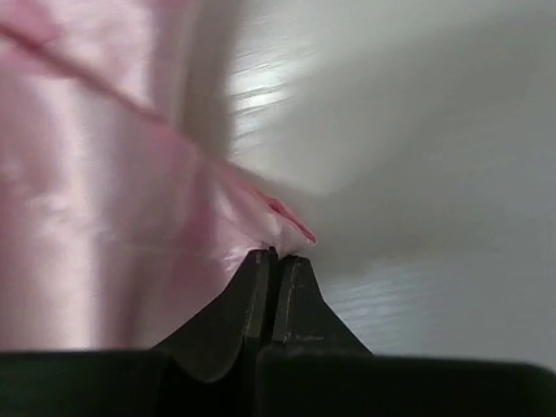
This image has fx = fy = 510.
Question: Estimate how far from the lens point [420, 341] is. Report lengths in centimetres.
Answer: Maybe 15.4 centimeters.

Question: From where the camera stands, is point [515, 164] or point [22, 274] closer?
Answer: Looks like point [515, 164].

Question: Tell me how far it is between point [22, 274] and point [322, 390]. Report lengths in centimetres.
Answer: Somewhere around 15.7 centimeters.

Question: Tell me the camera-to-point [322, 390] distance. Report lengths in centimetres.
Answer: About 3.2 centimeters from the camera.

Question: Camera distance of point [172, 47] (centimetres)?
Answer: About 13.4 centimeters.

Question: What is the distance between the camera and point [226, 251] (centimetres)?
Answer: Around 15.3 centimeters.

